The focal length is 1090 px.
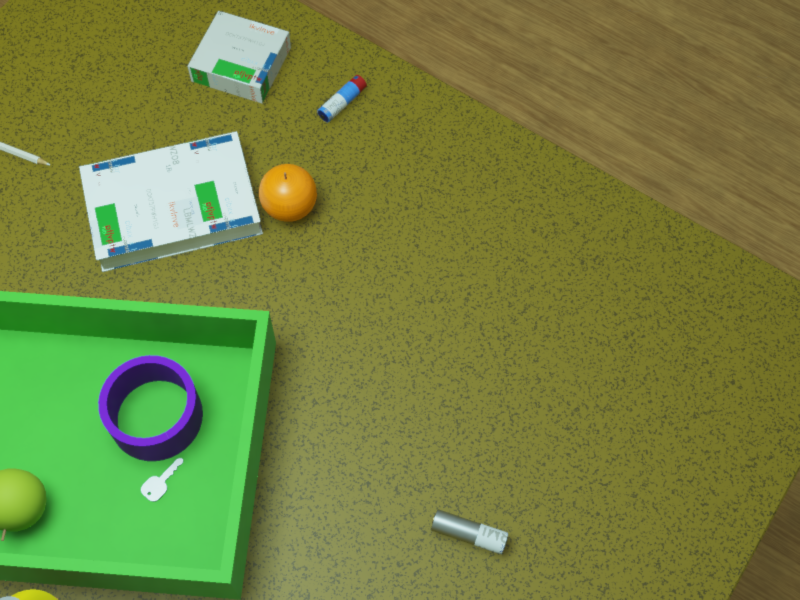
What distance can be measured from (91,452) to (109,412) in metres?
0.052

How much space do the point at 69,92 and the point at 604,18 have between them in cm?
139.7

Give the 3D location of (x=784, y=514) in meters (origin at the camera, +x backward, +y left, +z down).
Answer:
(-1.855, -0.657, 0.367)

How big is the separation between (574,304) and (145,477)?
469 millimetres

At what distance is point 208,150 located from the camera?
1.184m

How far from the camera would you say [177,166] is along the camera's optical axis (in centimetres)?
117.4

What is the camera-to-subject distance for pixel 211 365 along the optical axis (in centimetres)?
110.0

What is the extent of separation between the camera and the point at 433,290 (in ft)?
3.752

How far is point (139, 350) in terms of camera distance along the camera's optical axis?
110.6 cm

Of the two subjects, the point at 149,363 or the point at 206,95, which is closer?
the point at 149,363

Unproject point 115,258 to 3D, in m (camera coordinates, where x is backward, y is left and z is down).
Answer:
(-1.134, 0.297, -0.043)

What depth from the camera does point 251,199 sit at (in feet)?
3.797

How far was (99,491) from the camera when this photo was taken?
1041 millimetres

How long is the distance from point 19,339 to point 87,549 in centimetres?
23.5

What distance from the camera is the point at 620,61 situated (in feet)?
7.453

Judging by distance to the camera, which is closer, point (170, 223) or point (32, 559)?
point (32, 559)

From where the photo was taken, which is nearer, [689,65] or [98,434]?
[98,434]
